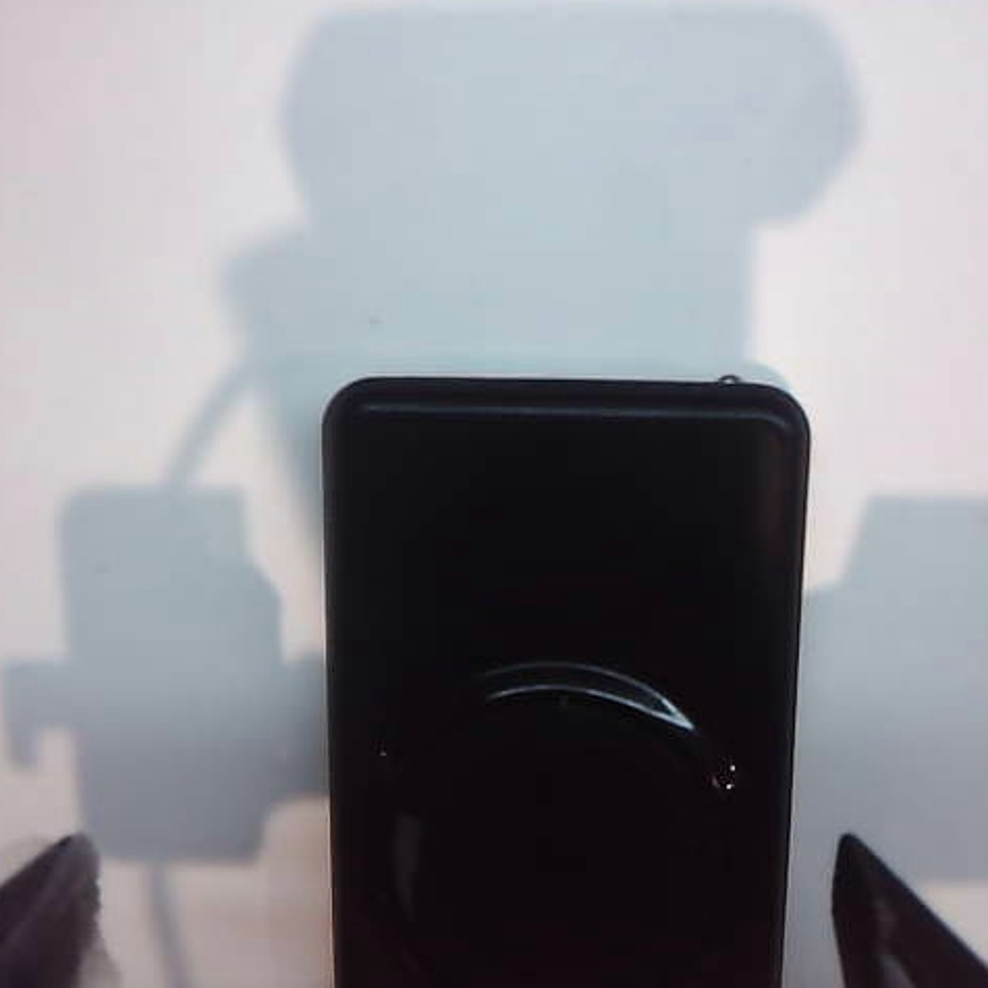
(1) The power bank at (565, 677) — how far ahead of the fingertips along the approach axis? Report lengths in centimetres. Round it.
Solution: 4 cm.
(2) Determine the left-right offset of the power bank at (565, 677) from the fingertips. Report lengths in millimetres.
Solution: My estimate is 11 mm right.
